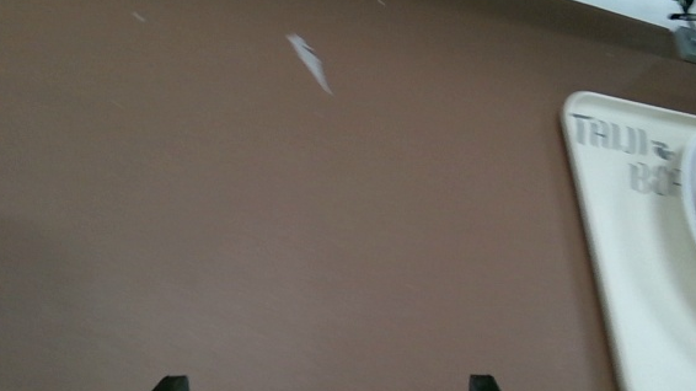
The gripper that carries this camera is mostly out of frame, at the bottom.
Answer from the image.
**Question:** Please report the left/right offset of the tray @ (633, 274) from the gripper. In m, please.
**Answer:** 0.206 m right.

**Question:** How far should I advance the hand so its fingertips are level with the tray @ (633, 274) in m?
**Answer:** 0.175 m.

